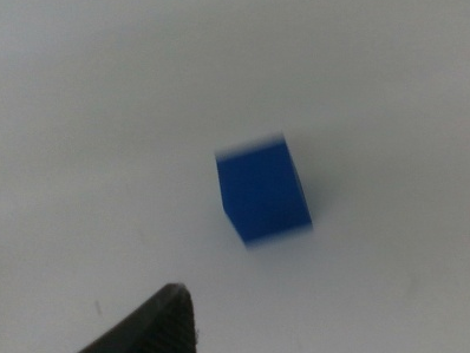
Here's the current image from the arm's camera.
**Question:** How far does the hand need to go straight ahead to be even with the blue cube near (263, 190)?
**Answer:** 0.218m

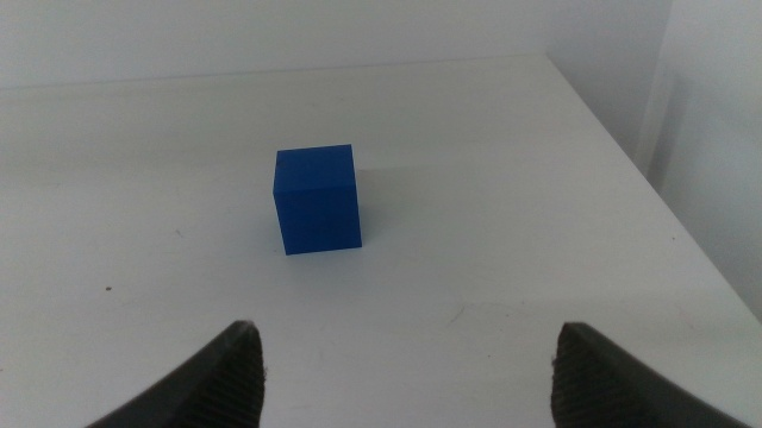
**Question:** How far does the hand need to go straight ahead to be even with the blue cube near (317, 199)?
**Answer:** 0.211m

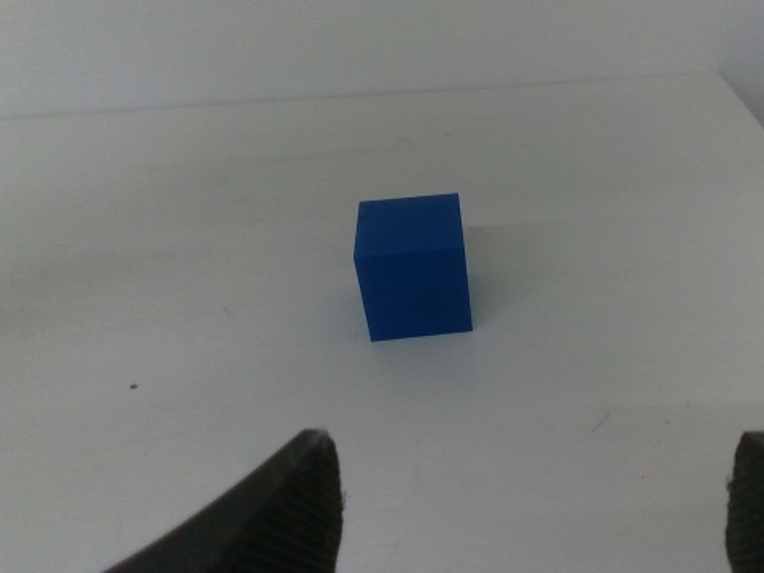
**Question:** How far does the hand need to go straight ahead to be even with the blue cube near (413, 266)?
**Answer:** 0.212m

